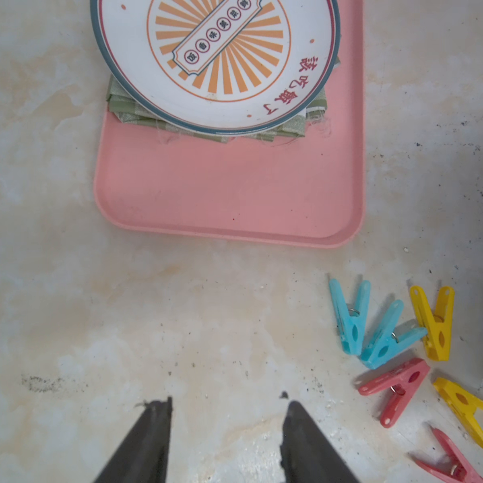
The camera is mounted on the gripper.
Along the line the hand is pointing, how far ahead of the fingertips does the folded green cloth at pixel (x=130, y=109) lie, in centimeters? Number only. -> 18.0
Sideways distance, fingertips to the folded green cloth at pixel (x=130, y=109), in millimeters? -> left: 69
